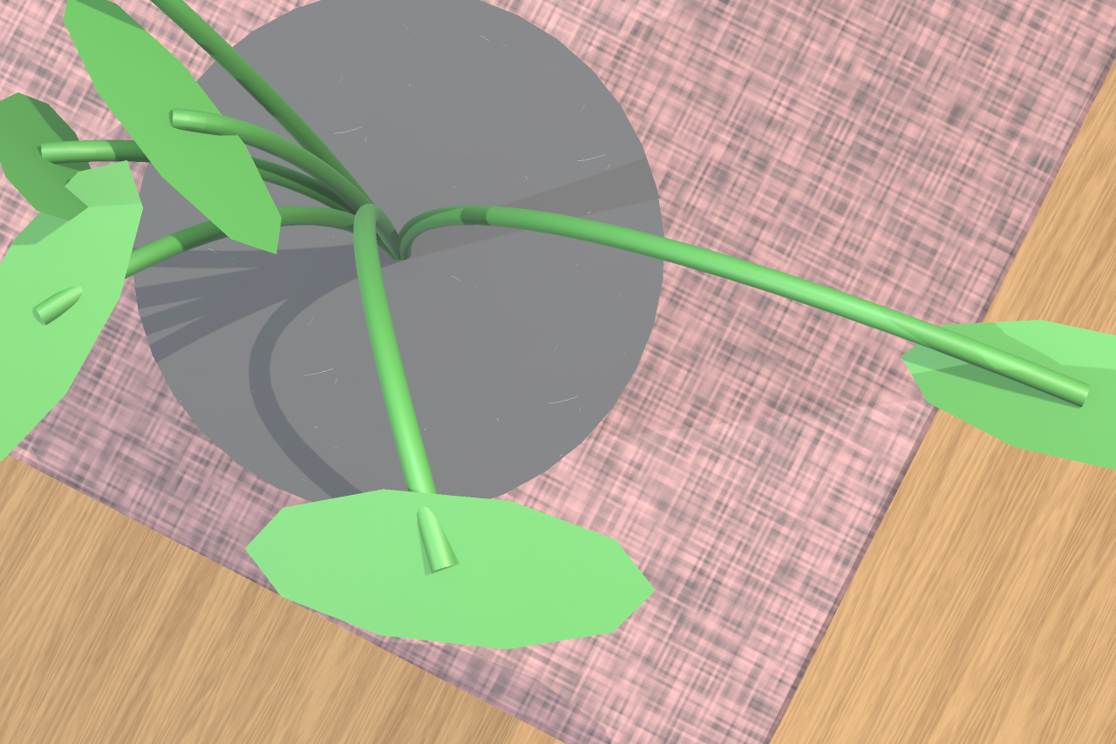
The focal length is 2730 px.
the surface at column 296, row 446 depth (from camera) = 27 inches
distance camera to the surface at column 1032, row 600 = 55 inches
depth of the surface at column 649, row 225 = 27 inches
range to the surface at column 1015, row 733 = 55 inches
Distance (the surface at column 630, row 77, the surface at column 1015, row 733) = 27 inches
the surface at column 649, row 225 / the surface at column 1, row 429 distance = 9 inches
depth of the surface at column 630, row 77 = 32 inches
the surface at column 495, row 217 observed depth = 21 inches
